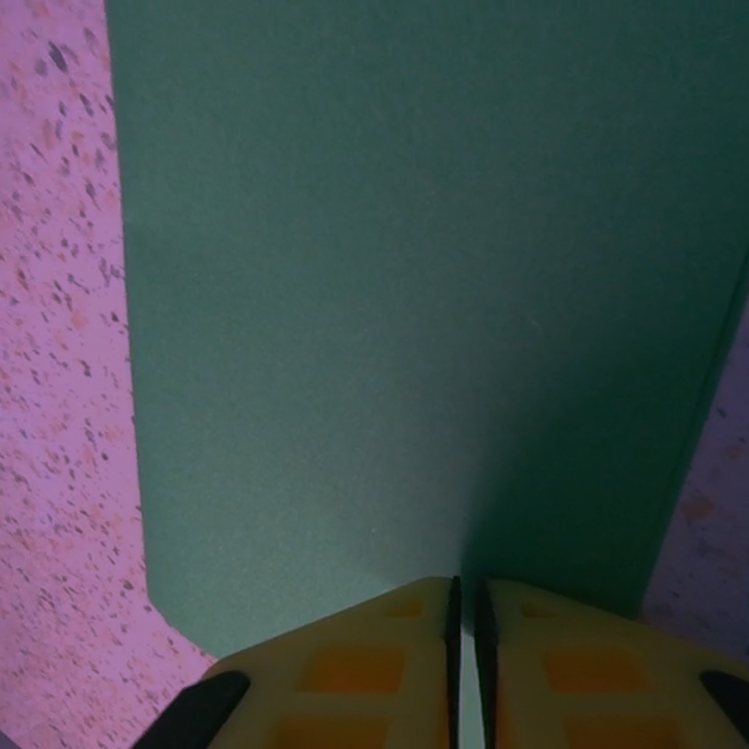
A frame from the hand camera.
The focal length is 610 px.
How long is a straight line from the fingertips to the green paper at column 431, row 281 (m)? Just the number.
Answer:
0.050
